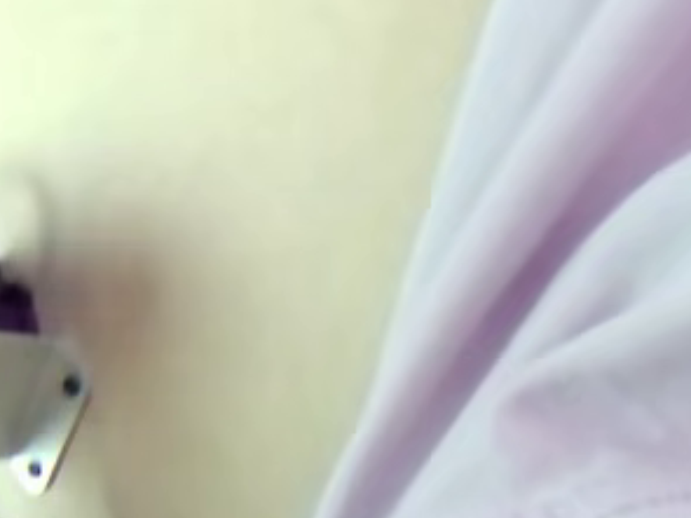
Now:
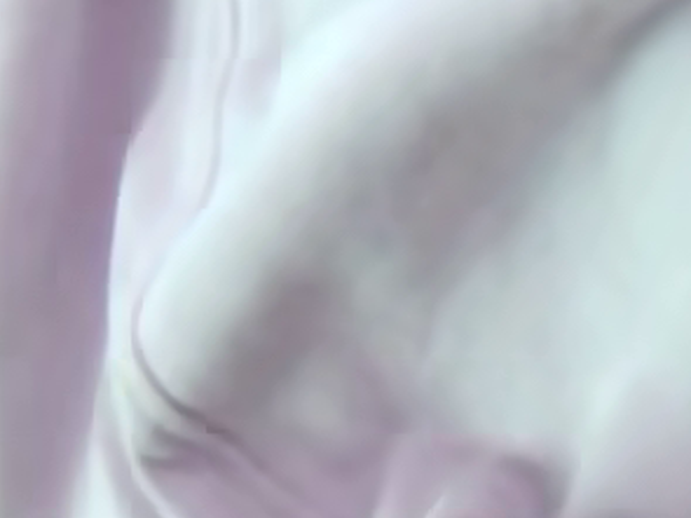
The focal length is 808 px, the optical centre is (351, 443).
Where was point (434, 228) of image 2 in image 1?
out of view
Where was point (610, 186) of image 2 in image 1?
out of view
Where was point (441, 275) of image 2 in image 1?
out of view
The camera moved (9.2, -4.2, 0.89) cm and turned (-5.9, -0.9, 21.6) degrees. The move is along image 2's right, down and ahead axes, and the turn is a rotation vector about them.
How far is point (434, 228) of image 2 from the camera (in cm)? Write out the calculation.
In image 1: out of view, so can't triangulate
Estimated depth ≈ 12.6 cm
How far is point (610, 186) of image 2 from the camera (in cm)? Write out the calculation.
In image 1: out of view, so can't triangulate
Estimated depth ≈ 11.1 cm
